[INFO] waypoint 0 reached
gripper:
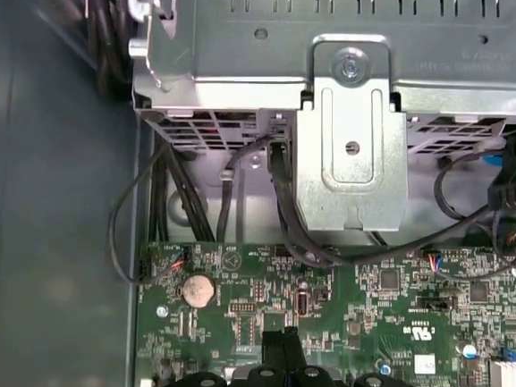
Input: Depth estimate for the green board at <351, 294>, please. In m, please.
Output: about 0.227 m
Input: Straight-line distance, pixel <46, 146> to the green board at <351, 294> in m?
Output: about 0.187 m
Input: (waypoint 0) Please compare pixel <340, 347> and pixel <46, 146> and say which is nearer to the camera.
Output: pixel <46, 146>
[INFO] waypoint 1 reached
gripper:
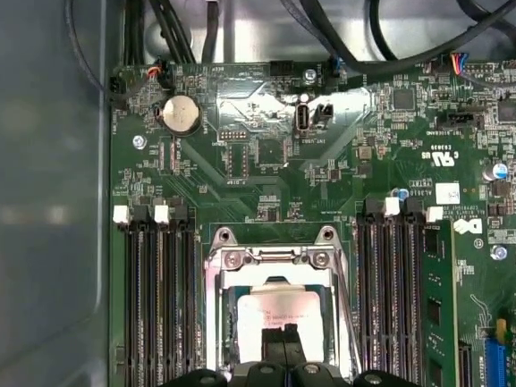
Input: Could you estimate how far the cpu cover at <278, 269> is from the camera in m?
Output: about 0.184 m
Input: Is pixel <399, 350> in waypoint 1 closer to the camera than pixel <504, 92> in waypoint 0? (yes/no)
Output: no
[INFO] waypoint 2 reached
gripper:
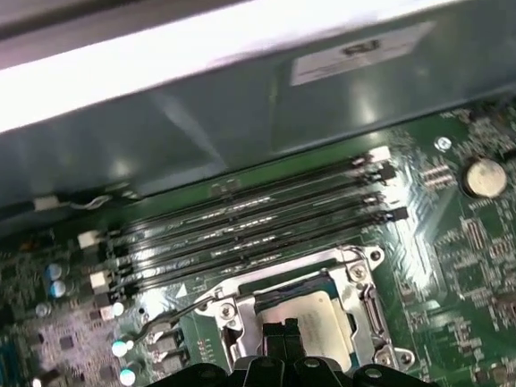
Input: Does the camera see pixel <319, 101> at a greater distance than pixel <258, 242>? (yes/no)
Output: no
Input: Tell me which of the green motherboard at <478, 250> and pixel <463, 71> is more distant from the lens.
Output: the green motherboard at <478, 250>
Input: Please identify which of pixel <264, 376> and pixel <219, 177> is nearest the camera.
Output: pixel <264, 376>
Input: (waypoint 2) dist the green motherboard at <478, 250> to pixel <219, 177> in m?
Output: about 0.142 m
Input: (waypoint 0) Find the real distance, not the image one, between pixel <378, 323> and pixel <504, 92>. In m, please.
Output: about 0.149 m
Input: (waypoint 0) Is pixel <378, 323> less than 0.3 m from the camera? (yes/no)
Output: yes
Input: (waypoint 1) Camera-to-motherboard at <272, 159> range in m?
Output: about 0.195 m
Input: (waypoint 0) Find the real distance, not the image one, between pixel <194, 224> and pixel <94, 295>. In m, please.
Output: about 0.082 m
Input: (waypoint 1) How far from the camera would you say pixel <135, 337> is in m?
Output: about 0.187 m
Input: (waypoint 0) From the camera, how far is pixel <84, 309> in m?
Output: about 0.165 m
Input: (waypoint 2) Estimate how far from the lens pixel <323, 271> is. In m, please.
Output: about 0.181 m
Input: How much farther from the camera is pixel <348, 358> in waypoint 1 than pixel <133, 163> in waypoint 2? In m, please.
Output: 0.061 m
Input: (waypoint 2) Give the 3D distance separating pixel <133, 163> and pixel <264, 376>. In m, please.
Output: about 0.081 m
